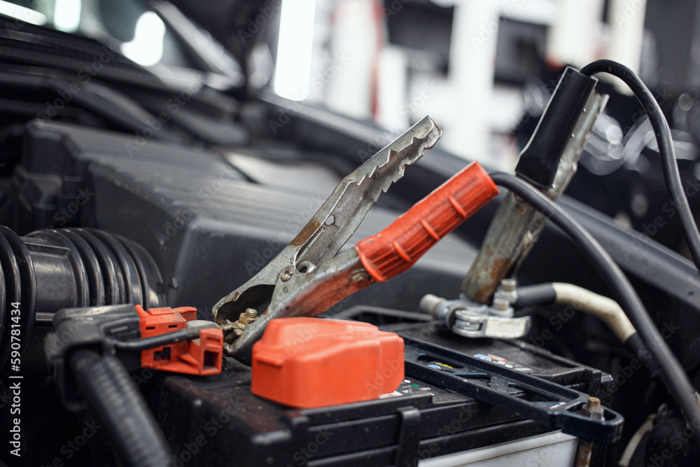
Judging from the image, the battery terminal clamp at (x=369, y=257) is about 0.160 m long.
Judging from the image, the red plastic clamp handle is about 0.077 m long.
Judging from the image, the orange battery terminal cover at (x=325, y=363) is about 0.069 m long.
To grasp the red plastic clamp handle, the gripper must open about 0.022 m.
